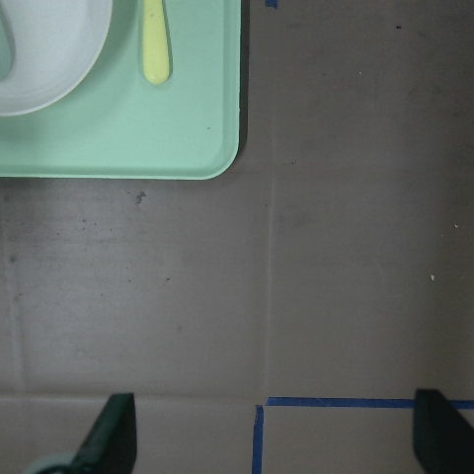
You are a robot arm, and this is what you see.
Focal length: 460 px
(1) Tell me whether the pale green tray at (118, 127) is above or below the gripper axis in the wrist view, and how far. A rough figure will do. Reply in plain English.
Solution: About 129 mm up.
(2) Approach-axis distance from fingertips to the pale green tray, please. A rough figure will do. Reply in plain English.
Solution: 258 mm ahead.
(3) If the gripper were to line up with the pale green tray, would it shift left or right? Reply in plain English.
Solution: Left, that's it.
